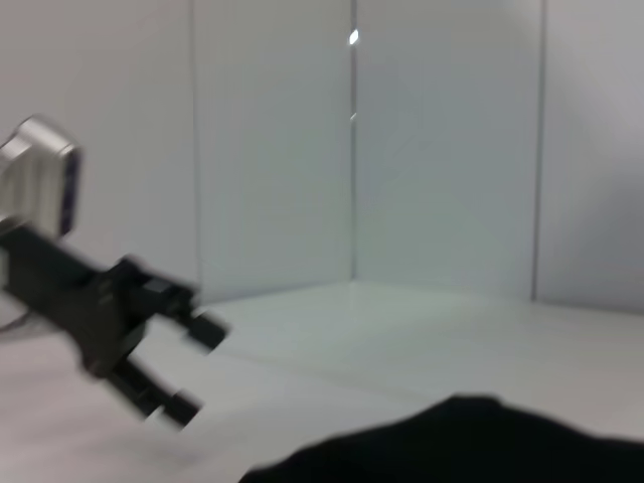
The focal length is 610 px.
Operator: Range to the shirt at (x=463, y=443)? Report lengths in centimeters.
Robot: 46.1
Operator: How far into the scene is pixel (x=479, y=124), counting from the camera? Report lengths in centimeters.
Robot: 113.7
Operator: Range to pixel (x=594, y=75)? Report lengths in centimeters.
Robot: 100.2
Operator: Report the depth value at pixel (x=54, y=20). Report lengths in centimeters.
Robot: 86.3
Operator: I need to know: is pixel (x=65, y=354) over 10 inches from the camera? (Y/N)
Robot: Y.
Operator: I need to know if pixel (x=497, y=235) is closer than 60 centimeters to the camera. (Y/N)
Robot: N.
